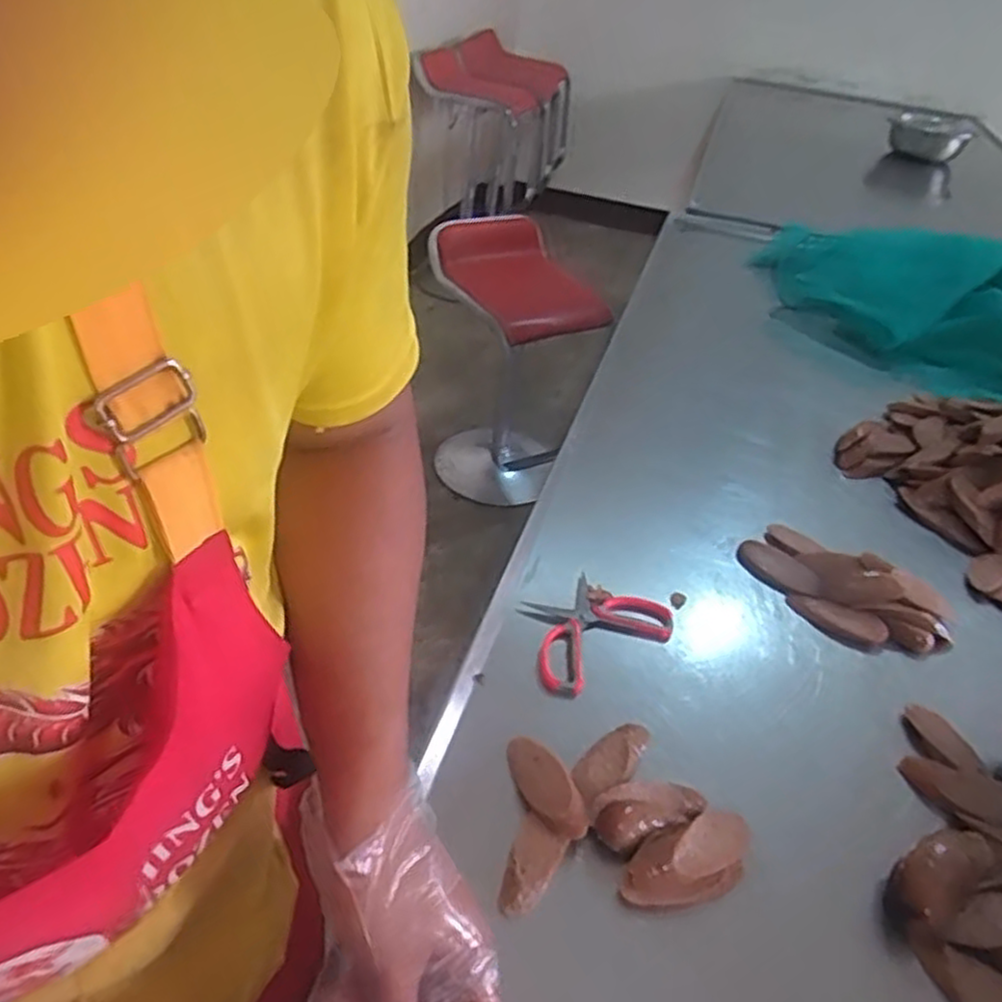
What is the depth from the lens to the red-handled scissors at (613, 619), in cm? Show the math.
Edge pixels: (537, 676), (673, 610)
True size parallel to the image plane ≈ 14.7 cm
Size in pixels = √((673 - 537)² + (676 - 610)²) = 151 px
Focal length ≈ 740 px
Distance = focal length × true size / size in pixels = 740 × 14.7 / 151 = 72.0 cm
